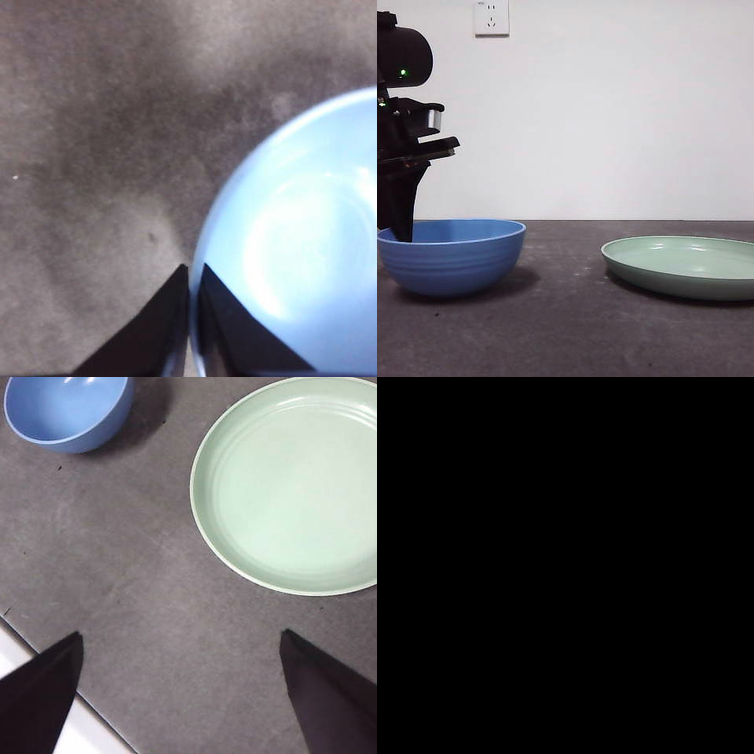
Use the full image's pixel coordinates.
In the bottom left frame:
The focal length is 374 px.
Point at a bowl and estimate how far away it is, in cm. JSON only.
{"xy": [67, 401], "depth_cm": 42.3}
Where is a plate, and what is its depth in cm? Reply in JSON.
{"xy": [316, 479], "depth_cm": 33.2}
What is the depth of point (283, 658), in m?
0.119
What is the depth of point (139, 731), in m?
0.302
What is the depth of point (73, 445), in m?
0.355
